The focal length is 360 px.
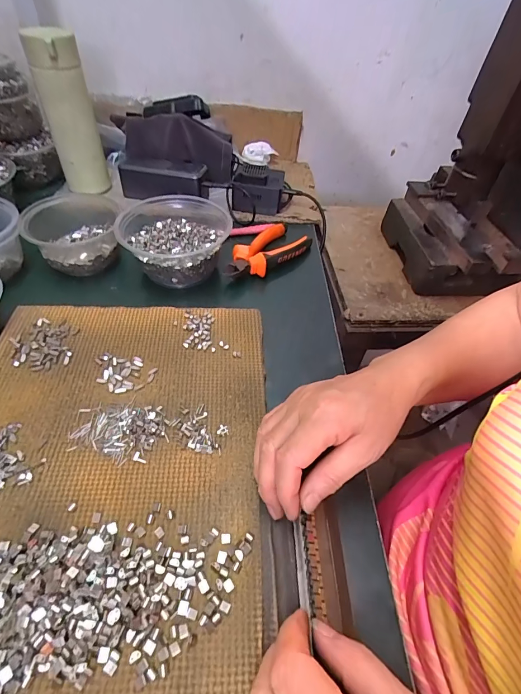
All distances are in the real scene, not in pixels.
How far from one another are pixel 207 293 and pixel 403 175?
1.808ft

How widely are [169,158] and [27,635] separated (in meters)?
0.59

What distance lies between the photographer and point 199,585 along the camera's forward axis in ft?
0.77

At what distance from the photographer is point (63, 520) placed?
25.6cm

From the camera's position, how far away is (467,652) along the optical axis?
0.21 m

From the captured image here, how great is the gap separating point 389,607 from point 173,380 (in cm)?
24.5

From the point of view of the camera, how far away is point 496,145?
38.8 centimetres

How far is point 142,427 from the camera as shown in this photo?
11.97 inches

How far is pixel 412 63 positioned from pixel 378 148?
0.13 meters

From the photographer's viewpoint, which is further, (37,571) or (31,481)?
(31,481)

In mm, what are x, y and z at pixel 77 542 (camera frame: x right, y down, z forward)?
(-125, 134, 243)

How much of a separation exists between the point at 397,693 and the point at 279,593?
0.08m

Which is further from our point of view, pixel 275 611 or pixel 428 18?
pixel 428 18

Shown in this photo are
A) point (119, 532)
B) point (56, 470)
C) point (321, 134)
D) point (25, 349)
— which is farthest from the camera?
point (321, 134)

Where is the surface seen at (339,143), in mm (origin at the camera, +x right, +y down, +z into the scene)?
(143, -368, 643)

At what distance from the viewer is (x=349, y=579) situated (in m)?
0.25

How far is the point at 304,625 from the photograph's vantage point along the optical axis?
0.19m

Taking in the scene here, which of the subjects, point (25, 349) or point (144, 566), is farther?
point (25, 349)

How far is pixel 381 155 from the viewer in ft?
2.25

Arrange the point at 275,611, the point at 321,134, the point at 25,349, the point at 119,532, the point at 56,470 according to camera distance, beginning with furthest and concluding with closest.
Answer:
the point at 321,134 > the point at 25,349 > the point at 56,470 > the point at 119,532 > the point at 275,611

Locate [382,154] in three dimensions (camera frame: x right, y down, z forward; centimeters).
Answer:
(23.5, -37.1, 68.5)

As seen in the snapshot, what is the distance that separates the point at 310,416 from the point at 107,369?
208mm

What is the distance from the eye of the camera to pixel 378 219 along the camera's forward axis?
62.5cm
